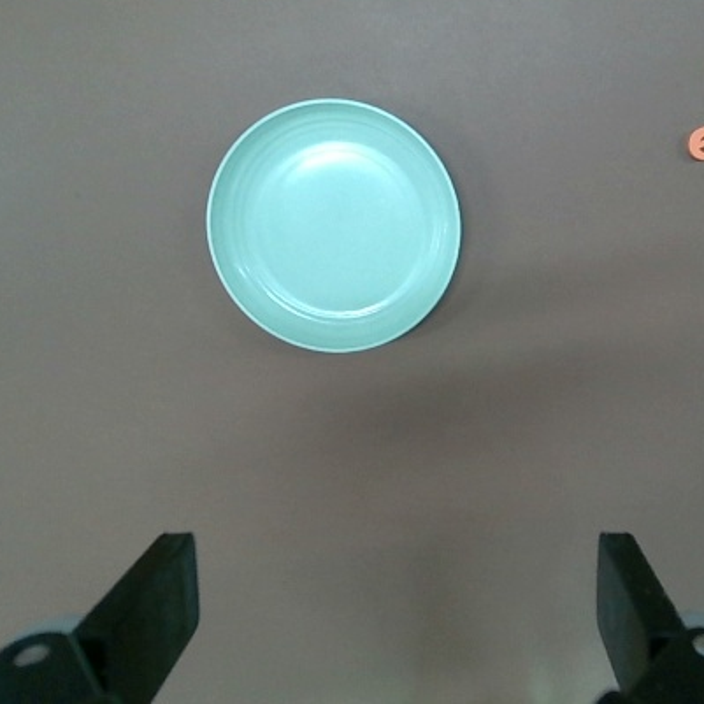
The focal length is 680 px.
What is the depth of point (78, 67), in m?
0.526
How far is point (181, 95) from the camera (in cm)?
53.1
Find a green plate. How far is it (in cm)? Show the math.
Position in the image: (334, 216)
Opposite edges: (334, 100), (334, 352)
Apparent size = 352 - 100 = 252 px
Actual size ≈ 19.6 cm
Distance = focal length · actual size / apparent size = 680 · 19.6 / 252 = 52.9 cm
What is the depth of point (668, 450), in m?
0.590
